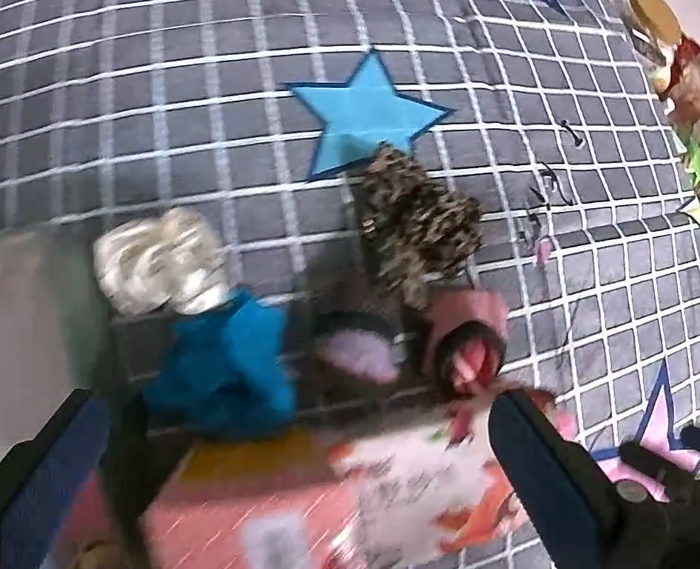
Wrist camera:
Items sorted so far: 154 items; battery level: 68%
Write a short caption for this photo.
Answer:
Open gripper jaws hover over crumpled fabric items and a pink printed item on a dark surface with white grid lines.
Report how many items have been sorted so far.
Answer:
So far, 154 items have been sorted.
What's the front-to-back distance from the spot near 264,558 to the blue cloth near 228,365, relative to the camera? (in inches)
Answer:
4.0 inches.
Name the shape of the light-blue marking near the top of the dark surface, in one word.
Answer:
Star
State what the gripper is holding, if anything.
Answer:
The gripper does not appear to be holding anything, as its jaws are open.
